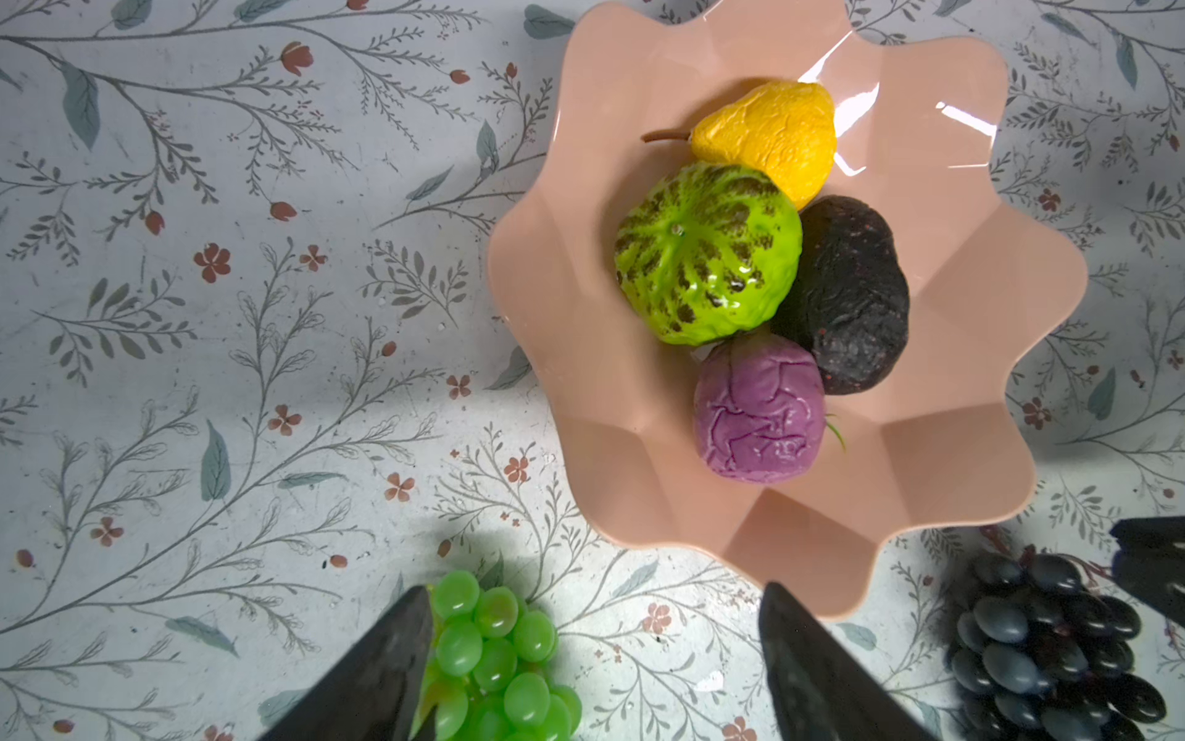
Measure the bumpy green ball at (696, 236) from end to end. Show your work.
True size ≈ 6.8 cm
Edge pixels: (655, 187), (767, 320)
Size in pixels = √((767 - 655)² + (320 - 187)²) = 174 px
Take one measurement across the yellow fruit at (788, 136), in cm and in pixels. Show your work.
True size ≈ 5.0 cm
Edge pixels: (727, 105), (833, 159)
Size in pixels = √((833 - 727)² + (159 - 105)²) = 119 px
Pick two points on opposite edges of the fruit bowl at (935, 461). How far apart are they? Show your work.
True size ≈ 22.9 cm
Edge pixels: (706, 552), (858, 36)
Size in pixels = √((858 - 706)² + (552 - 36)²) = 538 px
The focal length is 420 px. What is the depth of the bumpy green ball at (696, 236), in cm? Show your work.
Distance from the camera = focal length · true size / size in pixels = 420 · 6.8 / 174 = 16.4 cm
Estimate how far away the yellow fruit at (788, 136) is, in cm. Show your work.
Distance from the camera = focal length · true size / size in pixels = 420 · 5.0 / 119 = 17.6 cm
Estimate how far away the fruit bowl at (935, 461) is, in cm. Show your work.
Distance from the camera = focal length · true size / size in pixels = 420 · 22.9 / 538 = 17.9 cm
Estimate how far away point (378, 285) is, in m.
0.210
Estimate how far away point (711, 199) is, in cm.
15.6
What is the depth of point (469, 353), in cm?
21.4
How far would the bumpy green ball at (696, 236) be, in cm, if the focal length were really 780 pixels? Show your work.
Distance from the camera = focal length · true size / size in pixels = 780 · 6.8 / 174 = 30.5 cm
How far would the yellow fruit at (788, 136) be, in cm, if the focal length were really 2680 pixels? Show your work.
Distance from the camera = focal length · true size / size in pixels = 2680 · 5.0 / 119 = 112.6 cm
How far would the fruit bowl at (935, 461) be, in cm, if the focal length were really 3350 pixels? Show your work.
Distance from the camera = focal length · true size / size in pixels = 3350 · 22.9 / 538 = 142.6 cm
